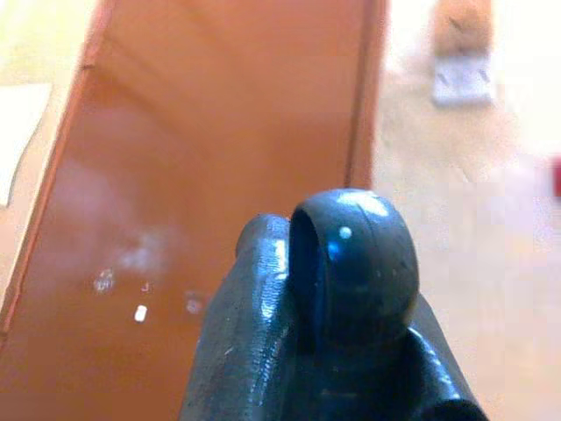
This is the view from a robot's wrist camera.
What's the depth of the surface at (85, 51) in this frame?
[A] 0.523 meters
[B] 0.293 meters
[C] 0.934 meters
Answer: [C]
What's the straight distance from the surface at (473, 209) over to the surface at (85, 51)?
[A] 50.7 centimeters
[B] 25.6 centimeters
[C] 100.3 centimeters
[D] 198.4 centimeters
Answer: [C]
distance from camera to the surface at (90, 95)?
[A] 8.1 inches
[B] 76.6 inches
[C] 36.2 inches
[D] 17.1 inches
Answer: [C]
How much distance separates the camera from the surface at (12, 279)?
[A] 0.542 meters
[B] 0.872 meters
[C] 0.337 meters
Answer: [B]
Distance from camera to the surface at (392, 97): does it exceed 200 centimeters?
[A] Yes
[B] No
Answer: [B]
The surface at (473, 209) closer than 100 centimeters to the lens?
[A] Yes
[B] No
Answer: [A]
